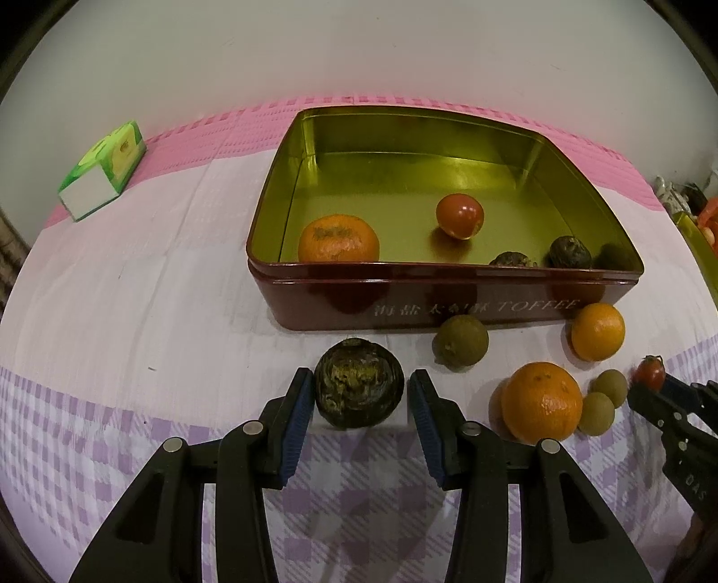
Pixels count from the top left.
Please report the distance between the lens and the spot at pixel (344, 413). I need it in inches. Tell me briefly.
Around 4.0 inches.

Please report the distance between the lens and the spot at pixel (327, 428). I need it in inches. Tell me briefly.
Around 4.5 inches.

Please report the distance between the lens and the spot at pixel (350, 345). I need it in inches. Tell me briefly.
Around 4.5 inches.

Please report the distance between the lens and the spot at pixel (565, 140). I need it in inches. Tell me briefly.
Around 11.7 inches.

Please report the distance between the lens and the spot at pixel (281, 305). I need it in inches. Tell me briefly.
Around 4.7 inches.

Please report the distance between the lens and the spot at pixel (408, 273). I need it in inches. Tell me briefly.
Around 4.0 inches.

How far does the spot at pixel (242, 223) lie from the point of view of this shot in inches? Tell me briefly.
Estimated at 7.1 inches.

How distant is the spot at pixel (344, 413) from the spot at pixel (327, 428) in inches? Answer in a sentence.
It's about 0.8 inches.

